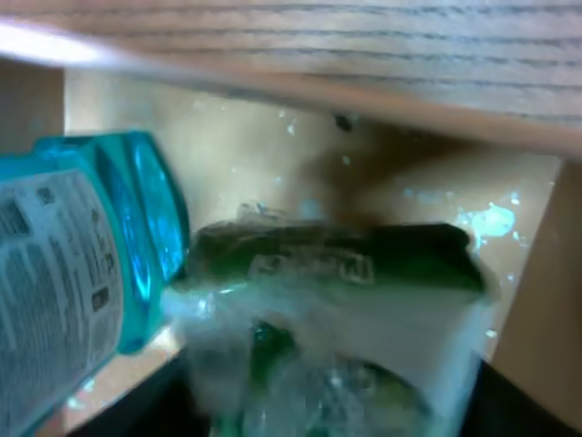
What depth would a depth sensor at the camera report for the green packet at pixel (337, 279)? 0.060 m
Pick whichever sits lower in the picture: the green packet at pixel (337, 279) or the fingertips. The fingertips
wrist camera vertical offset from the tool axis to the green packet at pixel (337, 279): Up by 0.038 m
